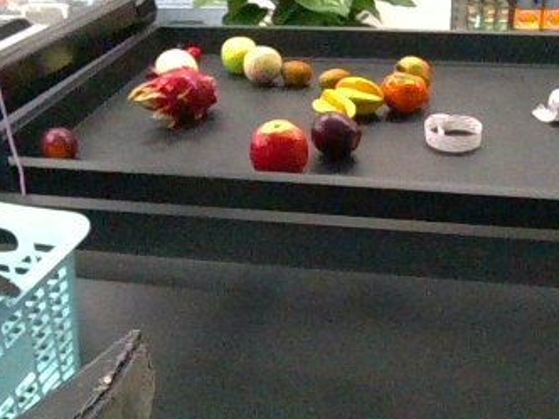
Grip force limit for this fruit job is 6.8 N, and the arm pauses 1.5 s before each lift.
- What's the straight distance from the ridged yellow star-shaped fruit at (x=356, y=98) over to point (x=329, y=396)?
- 70.3 centimeters.
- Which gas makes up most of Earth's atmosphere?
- Nitrogen
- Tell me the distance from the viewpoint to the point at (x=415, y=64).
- 132.5 centimeters.
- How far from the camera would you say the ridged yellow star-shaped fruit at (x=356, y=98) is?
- 125.6 centimeters.
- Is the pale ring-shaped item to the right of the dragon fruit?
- Yes, it's well to the right of it.
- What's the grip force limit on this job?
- 6.8 N
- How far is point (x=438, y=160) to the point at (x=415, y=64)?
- 31.2 centimeters.
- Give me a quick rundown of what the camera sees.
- A black tray-like surface holds assorted fruit, including a dragon fruit, a red apple and a yellow star fruit, plus a roll of pale tape or similar ring on the right. A light blue plastic basket with holes sits at the lower left, near a dark gripper part. Green leaves and some blurry items are in the background.
